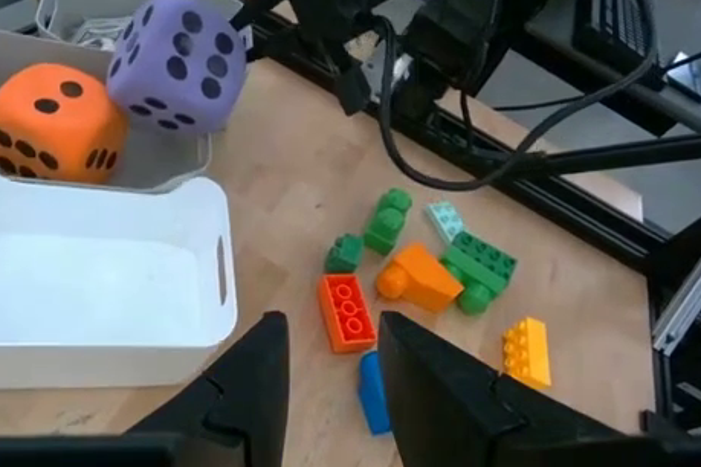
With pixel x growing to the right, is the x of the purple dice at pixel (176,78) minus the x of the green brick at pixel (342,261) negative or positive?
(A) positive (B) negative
(B)
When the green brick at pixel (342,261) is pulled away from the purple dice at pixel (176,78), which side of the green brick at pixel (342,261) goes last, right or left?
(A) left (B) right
(A)
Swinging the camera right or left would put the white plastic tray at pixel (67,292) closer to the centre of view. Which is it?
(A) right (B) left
(B)
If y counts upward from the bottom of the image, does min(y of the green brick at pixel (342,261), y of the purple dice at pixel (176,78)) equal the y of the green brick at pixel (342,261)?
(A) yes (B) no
(A)
